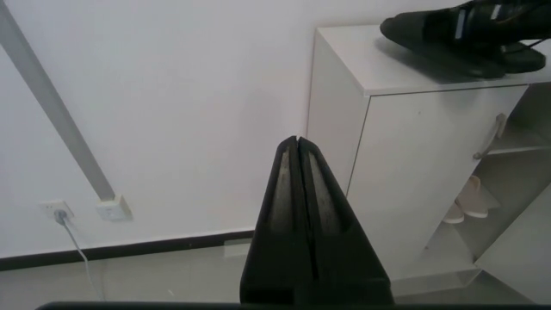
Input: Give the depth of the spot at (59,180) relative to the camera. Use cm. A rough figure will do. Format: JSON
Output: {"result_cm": 68}
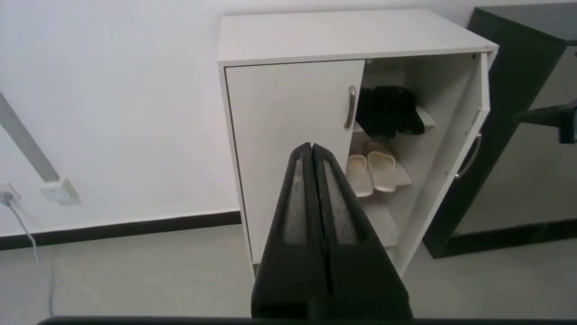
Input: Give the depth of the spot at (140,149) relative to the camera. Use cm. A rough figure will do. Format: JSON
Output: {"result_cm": 80}
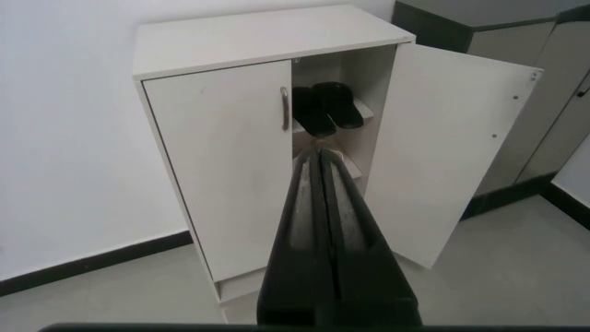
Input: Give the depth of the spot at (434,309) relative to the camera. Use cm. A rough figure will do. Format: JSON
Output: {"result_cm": 89}
